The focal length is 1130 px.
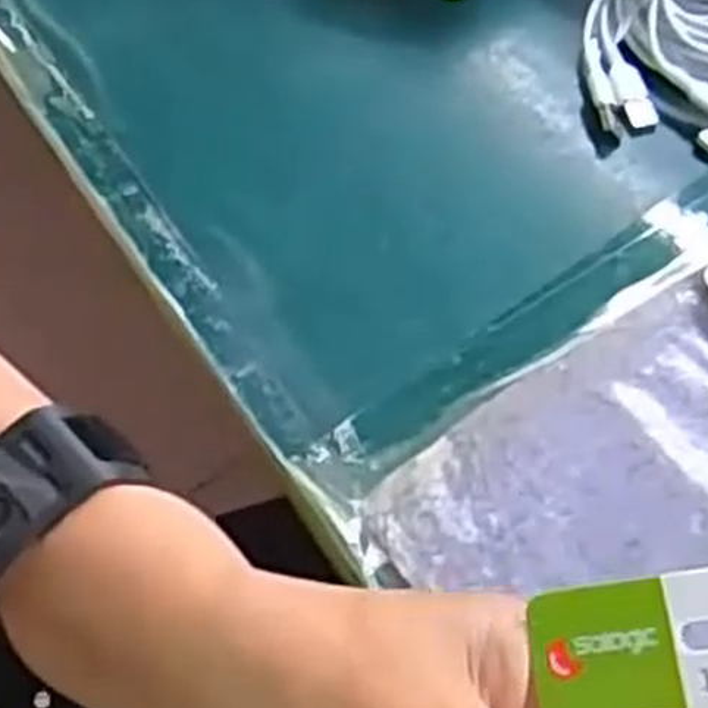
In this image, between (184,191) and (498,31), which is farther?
(498,31)

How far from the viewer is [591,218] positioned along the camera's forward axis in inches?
18.94

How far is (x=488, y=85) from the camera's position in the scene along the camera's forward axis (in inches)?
20.62

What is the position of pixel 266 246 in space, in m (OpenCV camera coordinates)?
(-0.037, -0.046, 0.472)

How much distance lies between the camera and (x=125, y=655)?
29.1 cm

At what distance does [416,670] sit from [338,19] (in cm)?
36.9

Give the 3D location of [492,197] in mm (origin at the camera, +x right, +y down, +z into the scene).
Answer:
(60, -68, 487)

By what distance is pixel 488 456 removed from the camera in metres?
0.42

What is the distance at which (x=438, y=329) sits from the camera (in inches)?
17.78

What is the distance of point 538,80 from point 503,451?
7.60 inches

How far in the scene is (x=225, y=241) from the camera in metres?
0.47

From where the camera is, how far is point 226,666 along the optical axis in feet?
0.91

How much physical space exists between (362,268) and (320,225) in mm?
28

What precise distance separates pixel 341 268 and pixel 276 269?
0.03 meters

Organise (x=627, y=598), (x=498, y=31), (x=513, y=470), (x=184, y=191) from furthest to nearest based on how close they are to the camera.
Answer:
(x=498, y=31) > (x=184, y=191) > (x=513, y=470) > (x=627, y=598)

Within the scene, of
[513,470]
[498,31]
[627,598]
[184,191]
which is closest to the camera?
[627,598]

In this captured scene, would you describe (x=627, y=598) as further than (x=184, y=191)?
No

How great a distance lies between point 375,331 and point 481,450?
66 millimetres

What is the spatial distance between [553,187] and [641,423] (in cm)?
11.8

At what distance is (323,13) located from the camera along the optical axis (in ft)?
1.81

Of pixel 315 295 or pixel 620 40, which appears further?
pixel 620 40

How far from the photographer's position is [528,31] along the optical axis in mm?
546

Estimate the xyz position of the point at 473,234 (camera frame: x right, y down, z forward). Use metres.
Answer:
(0.051, -0.051, 0.476)
